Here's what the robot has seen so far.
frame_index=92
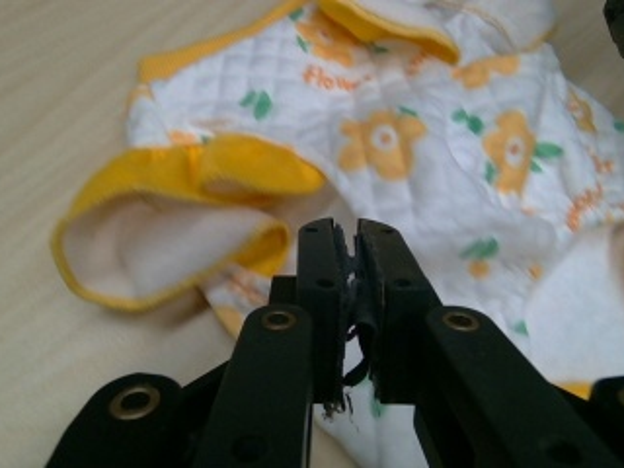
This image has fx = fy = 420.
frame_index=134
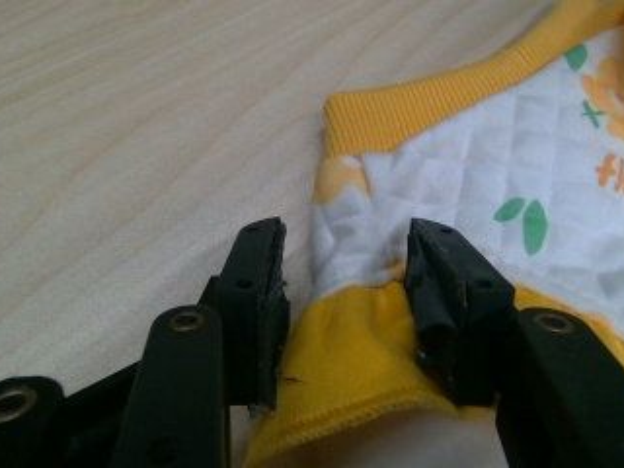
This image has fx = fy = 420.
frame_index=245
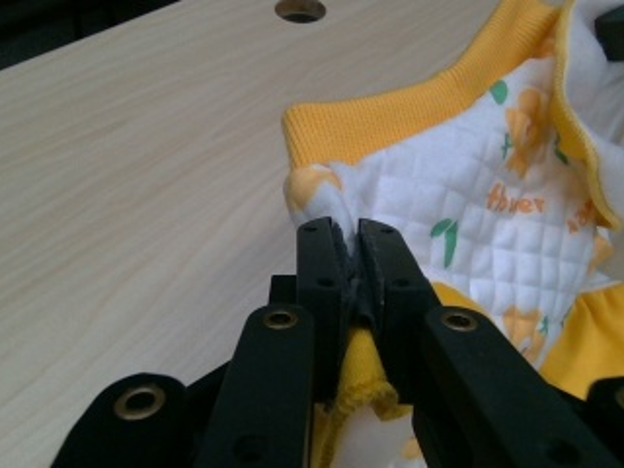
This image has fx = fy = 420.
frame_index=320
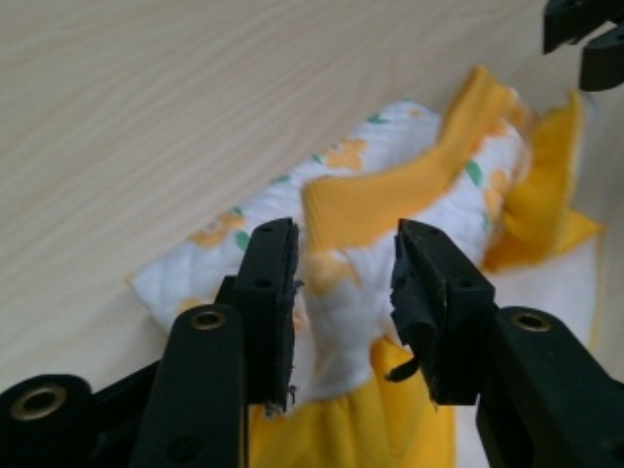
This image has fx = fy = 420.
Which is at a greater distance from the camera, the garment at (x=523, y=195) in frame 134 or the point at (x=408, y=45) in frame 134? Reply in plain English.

The point at (x=408, y=45) in frame 134, I'd say.

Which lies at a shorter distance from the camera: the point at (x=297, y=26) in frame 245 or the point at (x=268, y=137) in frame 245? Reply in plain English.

The point at (x=268, y=137) in frame 245 is closer to the camera.

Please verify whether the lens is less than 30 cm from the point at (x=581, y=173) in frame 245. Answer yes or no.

yes

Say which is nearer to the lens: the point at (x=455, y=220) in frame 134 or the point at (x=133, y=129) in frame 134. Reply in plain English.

The point at (x=455, y=220) in frame 134 is nearer the lens.

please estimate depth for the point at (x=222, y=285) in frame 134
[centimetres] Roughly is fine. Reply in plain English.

It's roughly 7 cm from the lens.

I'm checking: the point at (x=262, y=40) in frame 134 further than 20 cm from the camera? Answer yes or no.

no

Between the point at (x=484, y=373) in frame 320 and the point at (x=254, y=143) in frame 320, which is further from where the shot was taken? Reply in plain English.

The point at (x=254, y=143) in frame 320 is more distant.

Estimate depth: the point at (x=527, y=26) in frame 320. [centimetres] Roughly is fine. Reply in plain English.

It's about 40 cm away.

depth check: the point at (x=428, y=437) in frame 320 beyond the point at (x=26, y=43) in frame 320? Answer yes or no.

no

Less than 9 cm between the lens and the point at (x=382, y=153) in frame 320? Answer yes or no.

no

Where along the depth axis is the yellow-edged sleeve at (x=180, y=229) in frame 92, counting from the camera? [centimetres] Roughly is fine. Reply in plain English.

About 14 cm from the camera.

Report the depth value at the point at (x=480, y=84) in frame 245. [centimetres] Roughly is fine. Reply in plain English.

The point at (x=480, y=84) in frame 245 sits about 14 cm away.

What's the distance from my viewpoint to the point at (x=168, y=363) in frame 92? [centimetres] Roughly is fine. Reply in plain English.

That's 14 cm.

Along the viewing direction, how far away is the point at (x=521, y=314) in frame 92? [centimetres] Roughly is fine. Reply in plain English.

The depth is 15 cm.

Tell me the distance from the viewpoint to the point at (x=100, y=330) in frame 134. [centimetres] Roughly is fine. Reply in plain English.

About 11 cm.

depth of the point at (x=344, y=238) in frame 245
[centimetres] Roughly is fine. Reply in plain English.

10 cm or so.

